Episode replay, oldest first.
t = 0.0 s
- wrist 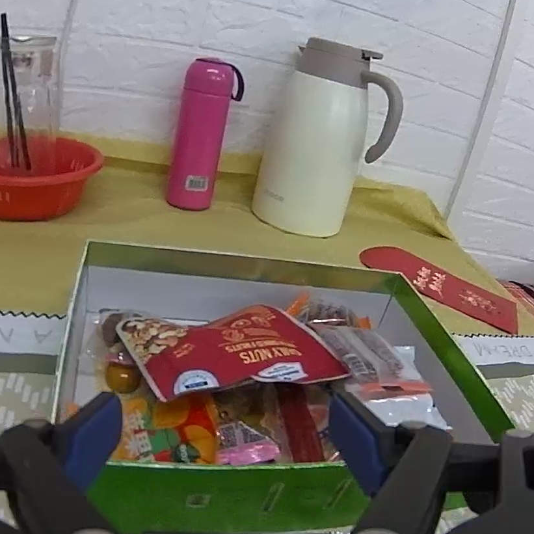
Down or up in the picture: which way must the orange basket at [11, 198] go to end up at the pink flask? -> up
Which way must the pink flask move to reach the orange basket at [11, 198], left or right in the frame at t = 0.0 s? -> left
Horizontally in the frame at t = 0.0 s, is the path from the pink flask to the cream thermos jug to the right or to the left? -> right
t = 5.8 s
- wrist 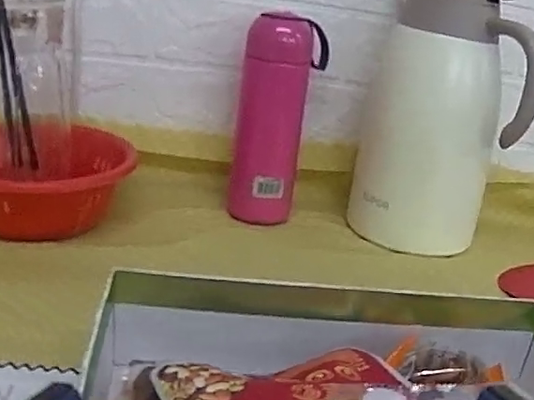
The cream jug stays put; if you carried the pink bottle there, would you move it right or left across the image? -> right
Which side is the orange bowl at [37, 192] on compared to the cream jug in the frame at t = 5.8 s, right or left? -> left
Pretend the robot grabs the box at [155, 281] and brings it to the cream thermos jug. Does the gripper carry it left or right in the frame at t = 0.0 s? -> right
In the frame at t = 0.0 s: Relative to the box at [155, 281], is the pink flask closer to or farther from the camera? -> farther
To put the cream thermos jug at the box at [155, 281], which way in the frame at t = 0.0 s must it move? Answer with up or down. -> down
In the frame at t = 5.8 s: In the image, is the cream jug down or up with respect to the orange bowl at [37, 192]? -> up
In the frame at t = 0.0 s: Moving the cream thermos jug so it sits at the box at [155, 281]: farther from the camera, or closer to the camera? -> closer
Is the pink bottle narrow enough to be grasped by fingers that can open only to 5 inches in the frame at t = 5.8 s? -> Yes
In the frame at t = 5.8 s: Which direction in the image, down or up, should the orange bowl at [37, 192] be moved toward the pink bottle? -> up
